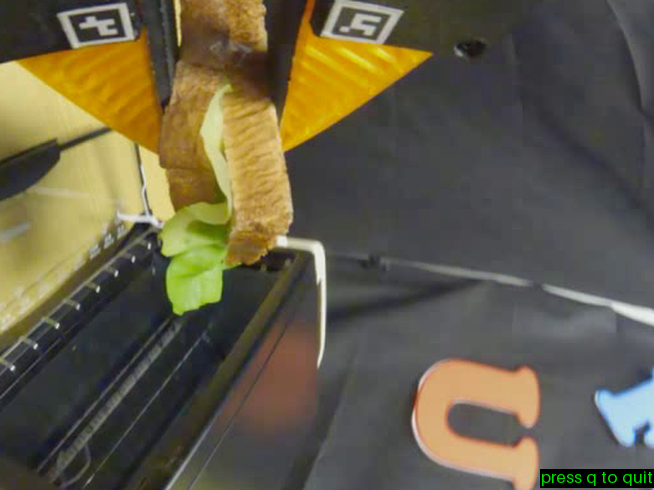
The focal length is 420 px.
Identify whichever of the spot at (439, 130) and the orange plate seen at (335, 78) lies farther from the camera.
the spot at (439, 130)

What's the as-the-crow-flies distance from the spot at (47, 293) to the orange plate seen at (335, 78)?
33.0 centimetres

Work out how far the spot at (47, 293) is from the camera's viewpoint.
30.5 centimetres

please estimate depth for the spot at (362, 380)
77.7 centimetres

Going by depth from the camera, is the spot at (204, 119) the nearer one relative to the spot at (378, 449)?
yes

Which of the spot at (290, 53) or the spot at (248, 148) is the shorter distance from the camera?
the spot at (290, 53)

